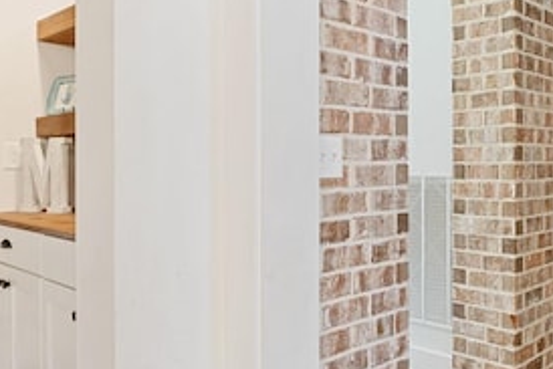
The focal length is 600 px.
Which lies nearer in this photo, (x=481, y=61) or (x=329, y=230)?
(x=329, y=230)

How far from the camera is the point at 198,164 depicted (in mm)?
1173

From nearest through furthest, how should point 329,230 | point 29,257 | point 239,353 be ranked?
point 239,353, point 329,230, point 29,257

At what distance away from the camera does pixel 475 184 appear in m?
2.62

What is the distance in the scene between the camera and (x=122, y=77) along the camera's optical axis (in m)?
1.08

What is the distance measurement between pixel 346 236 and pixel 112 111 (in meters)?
0.87

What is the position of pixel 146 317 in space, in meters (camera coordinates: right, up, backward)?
(-0.23, -0.24, -1.11)

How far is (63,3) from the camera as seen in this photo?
291cm

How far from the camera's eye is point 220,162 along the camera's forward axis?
1181 millimetres

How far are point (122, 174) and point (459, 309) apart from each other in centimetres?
203

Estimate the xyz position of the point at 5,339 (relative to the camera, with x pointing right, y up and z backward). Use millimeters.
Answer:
(-1039, -596, -2430)

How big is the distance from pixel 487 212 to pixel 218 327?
1.73 m

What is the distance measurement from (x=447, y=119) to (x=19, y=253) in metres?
2.05

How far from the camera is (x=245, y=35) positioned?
1.14m

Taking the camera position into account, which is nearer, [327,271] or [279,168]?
[279,168]

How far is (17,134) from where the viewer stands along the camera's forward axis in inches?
109

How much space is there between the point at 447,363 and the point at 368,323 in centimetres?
139

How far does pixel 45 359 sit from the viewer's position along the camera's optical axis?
2103 mm

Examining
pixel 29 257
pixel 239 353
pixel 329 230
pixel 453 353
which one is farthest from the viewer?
pixel 453 353

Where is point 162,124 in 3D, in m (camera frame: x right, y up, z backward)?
(-0.21, 0.11, -1.12)

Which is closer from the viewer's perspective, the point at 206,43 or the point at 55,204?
the point at 206,43

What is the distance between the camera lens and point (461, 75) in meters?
2.68

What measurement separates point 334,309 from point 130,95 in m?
0.92
